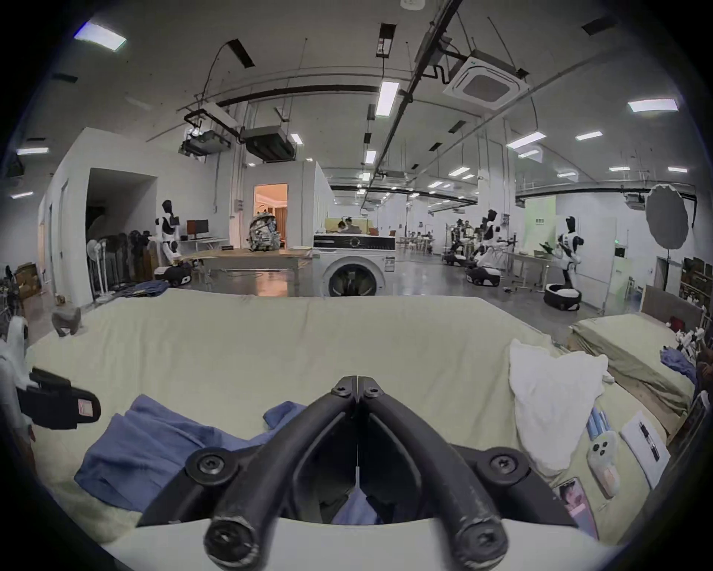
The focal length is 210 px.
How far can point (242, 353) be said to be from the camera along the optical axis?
47.7 centimetres

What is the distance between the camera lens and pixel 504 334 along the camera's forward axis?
593 mm

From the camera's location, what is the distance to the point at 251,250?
4.701 feet

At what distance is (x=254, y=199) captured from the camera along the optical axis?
5.92 meters

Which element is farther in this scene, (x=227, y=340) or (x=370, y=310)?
(x=370, y=310)

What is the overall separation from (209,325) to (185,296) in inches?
17.33

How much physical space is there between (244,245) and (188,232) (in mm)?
2103

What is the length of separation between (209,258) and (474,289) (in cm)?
406.8

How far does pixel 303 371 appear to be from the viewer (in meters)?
0.44

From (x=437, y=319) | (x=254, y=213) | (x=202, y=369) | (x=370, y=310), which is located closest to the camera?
(x=202, y=369)

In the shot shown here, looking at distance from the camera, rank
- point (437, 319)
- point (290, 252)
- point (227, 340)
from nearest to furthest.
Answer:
point (227, 340), point (437, 319), point (290, 252)

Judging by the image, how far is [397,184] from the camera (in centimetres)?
744.4

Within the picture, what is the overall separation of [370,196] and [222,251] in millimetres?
6771

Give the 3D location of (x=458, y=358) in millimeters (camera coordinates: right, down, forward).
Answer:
(263, 188, 485)

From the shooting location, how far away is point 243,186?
563.8cm

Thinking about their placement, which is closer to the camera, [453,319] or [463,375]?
[463,375]

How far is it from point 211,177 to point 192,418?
23.248 ft

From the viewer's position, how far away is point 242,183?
5.56 metres

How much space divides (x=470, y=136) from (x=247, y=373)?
322.90 inches

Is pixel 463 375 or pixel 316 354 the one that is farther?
pixel 316 354

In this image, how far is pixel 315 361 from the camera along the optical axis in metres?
0.47

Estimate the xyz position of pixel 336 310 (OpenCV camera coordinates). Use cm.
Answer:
(-7.6, 9.4, 80.1)

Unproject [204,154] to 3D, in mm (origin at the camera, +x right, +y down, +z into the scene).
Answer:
(-4514, -3902, 4409)
